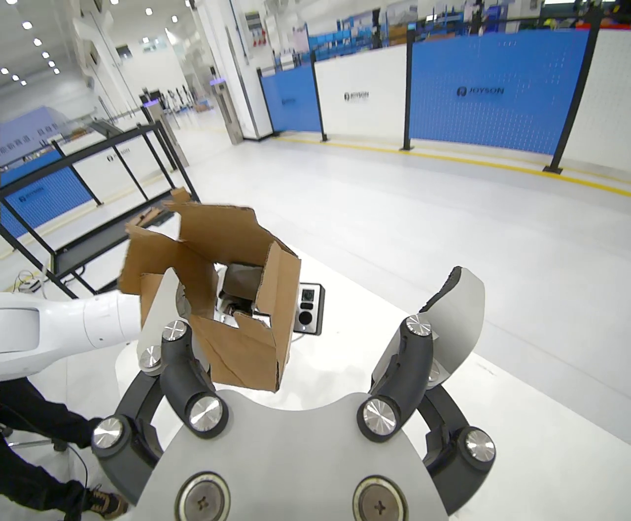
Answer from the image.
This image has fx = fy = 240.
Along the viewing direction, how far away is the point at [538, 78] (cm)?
154.5 centimetres from the camera.

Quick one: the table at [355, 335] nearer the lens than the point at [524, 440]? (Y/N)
N

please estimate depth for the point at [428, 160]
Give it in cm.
About 234.6 centimetres from the camera.

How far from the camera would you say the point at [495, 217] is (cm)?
That's 152.4 centimetres.

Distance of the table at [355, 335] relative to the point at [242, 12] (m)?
Around 4.586 metres.

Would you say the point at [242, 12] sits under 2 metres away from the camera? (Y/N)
N

